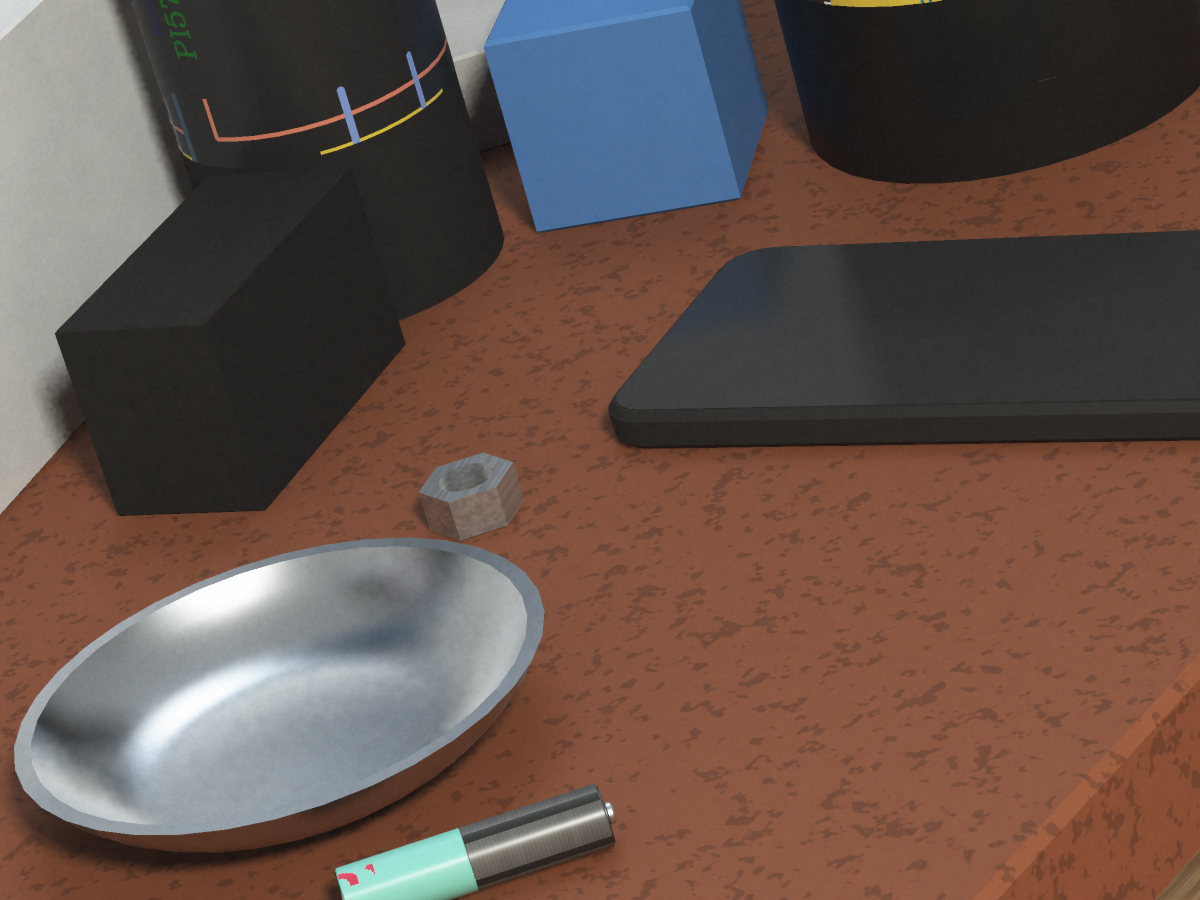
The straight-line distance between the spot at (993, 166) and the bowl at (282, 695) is twenty-one centimetres.
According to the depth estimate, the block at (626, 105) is ninety-one centimetres from the camera.
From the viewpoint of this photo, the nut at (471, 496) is eighty-one centimetres away.
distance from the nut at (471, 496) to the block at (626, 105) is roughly thirteen centimetres
